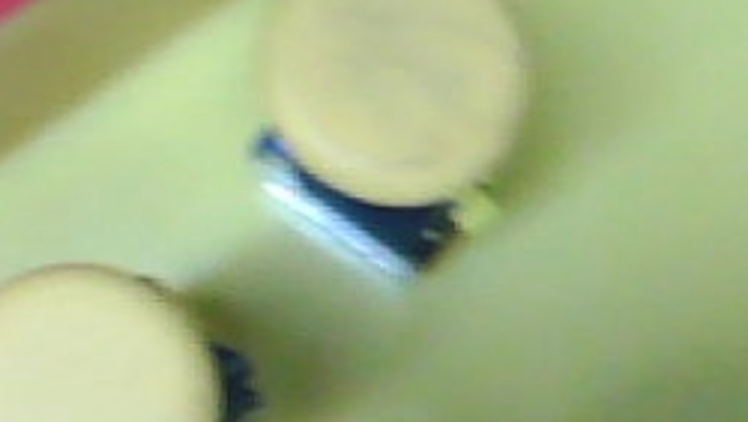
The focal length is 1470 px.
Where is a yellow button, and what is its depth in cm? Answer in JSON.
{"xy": [393, 46], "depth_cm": 20.6}
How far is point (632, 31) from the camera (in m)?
0.280
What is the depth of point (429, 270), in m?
0.276
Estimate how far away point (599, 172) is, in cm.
27.7
